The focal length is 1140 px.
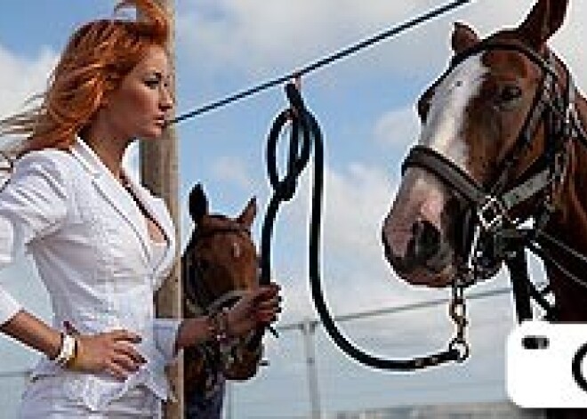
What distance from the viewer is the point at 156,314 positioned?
379 cm

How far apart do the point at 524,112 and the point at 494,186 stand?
245mm

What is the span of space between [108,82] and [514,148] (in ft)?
3.74

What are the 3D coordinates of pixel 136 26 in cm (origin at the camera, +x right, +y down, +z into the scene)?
(-34, -40, 249)

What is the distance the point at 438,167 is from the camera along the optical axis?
111 inches

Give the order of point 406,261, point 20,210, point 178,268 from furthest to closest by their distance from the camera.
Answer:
point 178,268 → point 406,261 → point 20,210

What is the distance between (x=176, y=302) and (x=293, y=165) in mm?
981

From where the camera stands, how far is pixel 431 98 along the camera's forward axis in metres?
3.08

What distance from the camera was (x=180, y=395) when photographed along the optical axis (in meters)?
3.71

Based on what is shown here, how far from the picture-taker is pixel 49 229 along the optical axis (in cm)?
228

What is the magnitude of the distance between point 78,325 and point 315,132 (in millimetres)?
959

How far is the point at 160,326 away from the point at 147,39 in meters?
0.64

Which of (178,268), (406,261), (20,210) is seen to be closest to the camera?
(20,210)

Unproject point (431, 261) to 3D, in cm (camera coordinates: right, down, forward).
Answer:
(34, 13, 278)

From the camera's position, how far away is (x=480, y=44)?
3141 mm

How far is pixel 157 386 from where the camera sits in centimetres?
243

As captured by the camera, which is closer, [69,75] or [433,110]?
[69,75]

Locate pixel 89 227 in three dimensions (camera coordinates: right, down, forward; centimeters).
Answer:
(-42, 4, 233)

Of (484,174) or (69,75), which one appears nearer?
(69,75)

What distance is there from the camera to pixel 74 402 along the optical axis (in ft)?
7.48

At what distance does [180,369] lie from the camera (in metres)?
3.74

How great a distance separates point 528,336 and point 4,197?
111 cm

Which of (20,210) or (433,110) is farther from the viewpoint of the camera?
(433,110)
